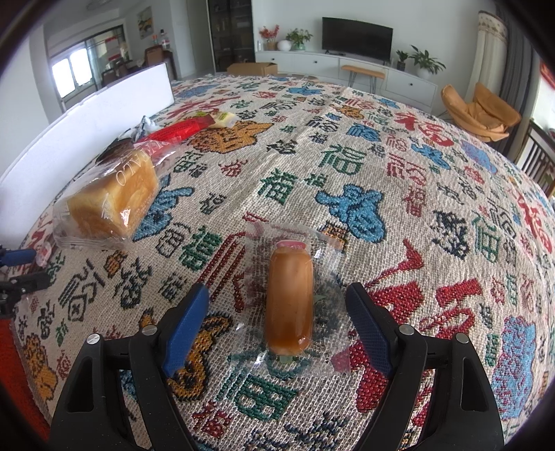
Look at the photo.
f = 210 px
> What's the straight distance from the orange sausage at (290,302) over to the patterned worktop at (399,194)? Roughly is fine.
approximately 136 millimeters
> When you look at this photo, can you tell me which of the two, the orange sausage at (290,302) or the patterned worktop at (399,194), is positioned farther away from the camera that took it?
the patterned worktop
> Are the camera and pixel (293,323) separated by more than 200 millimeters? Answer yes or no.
no
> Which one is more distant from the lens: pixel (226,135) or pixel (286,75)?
pixel (286,75)
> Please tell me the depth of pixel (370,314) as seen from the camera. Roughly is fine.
approximately 79 millimeters
